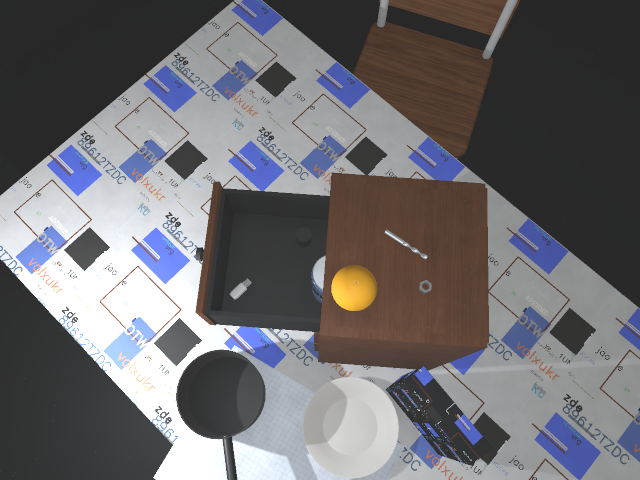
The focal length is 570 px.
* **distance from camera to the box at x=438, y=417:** 3.7 feet
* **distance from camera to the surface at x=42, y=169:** 5.2 feet
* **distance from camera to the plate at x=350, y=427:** 4.6 feet
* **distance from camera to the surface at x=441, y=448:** 4.2 feet
